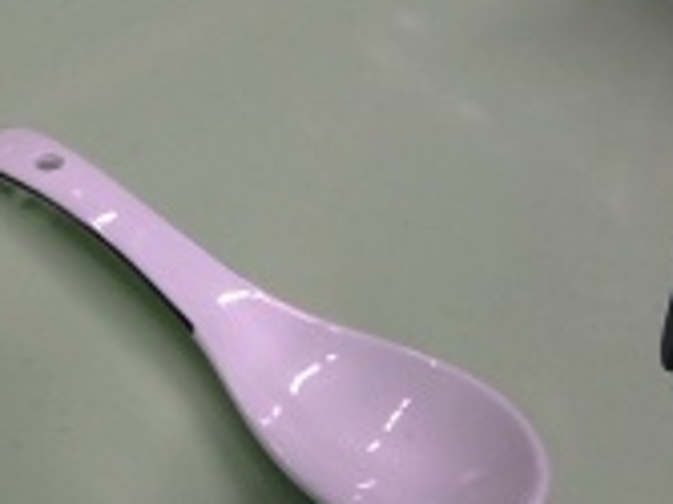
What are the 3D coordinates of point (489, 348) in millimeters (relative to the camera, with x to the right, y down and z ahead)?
(34, 22, 218)

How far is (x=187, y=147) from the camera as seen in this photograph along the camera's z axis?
221 millimetres

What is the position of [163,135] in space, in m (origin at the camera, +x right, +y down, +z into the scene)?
(-0.045, -0.030, 0.221)

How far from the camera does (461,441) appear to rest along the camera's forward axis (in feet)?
0.59

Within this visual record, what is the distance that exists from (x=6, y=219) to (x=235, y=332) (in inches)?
2.26

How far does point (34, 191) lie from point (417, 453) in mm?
95

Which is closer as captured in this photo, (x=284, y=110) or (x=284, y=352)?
(x=284, y=352)

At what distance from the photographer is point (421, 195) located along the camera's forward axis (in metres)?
0.24

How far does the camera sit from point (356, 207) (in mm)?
231

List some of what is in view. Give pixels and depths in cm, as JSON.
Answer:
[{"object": "white spoon", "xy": [276, 356], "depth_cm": 17.8}]

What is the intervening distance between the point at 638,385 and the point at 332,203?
8.3cm

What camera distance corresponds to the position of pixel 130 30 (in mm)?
242

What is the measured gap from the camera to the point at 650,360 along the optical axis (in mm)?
236

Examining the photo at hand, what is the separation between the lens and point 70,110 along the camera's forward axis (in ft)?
0.70

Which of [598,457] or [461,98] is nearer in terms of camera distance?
[598,457]

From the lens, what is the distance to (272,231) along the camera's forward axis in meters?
0.21

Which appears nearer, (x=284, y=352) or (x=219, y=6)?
(x=284, y=352)

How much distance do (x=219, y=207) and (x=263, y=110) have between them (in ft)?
0.14
